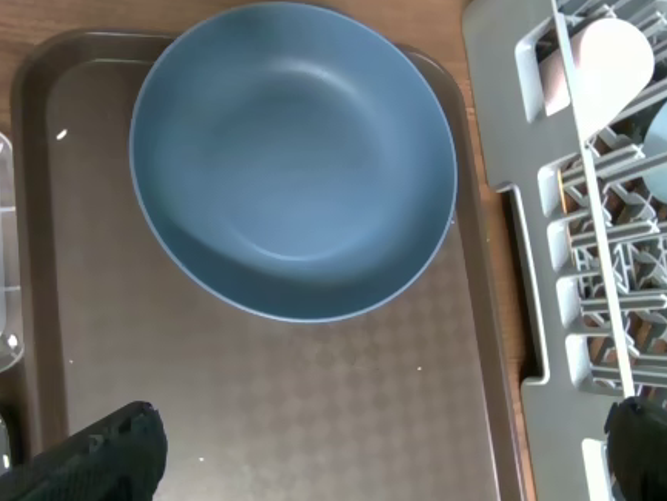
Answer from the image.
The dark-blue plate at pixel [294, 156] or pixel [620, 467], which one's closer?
Looks like pixel [620, 467].

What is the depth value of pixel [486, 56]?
That's 38.8 cm.

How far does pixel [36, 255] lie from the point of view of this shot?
Maybe 30.2 cm.

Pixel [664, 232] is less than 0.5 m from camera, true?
yes

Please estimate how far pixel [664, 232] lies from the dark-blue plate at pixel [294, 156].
Around 31.8 cm, point to point.

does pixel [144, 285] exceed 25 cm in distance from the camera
yes

